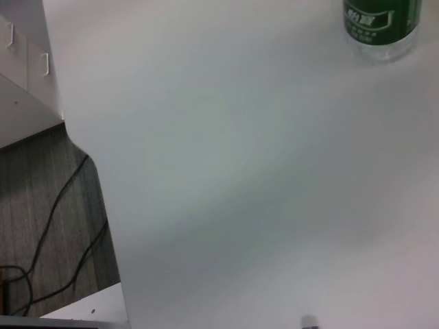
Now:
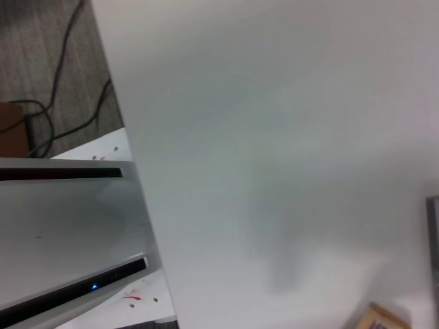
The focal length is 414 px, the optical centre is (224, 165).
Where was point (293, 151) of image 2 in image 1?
[238, 298]
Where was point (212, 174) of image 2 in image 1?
[182, 318]
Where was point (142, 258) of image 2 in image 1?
out of view
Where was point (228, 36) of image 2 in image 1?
[193, 221]
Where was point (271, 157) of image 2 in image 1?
[223, 303]
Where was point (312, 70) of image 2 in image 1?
[247, 243]
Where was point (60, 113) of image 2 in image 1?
[38, 278]
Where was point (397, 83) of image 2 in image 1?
[299, 251]
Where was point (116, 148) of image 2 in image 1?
[93, 310]
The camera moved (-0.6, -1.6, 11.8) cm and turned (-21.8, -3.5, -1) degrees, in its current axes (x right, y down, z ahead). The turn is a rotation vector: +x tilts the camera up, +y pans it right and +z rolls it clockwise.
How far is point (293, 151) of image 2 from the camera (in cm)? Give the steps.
In image 1: (238, 298)
Lens distortion: small
Without the rotation = (238, 298) rotated by (21.8, 3.5, 1) degrees = (262, 137)
Parallax in x = 262 - 293 = -31 px
Pixels from centre = 262 - 224 = 38 px
Depth = (focal length * move right - pixels from centre * move ahead) / parallax = (414 * (-0.6) - 38 * 11.8) / (-31) = (-248.4 - 448.4) / (-31) = -696.8 / (-31) = 22.5 cm
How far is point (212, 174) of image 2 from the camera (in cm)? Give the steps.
In image 1: (182, 318)
Lens distortion: small
Without the rotation = (182, 318) rotated by (21.8, 3.5, 1) degrees = (208, 153)
Parallax in y = 153 - 174 = -21 px
Pixels from centre = 153 - 165 = -12 px
Depth = (focal length * move down - pixels from centre * move ahead) / parallax = (414 * (-1.6) - (-12) * 11.8) / (-21) = (-662.4 - (-141.6)) / (-21) = -520.8 / (-21) = 24.8 cm
